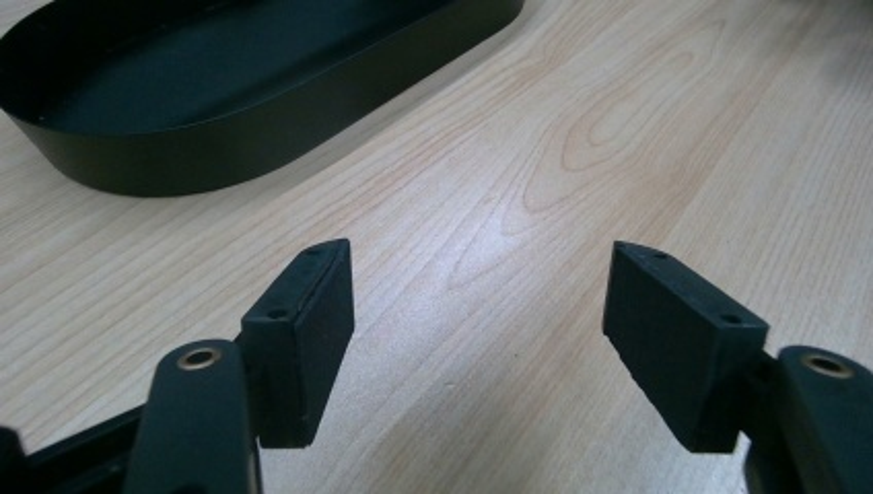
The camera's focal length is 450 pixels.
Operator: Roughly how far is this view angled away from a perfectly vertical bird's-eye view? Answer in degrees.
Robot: 38
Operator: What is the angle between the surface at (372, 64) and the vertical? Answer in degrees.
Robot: 5
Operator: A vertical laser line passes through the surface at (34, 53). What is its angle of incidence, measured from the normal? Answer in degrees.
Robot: 89
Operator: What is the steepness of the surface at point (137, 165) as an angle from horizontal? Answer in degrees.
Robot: 89
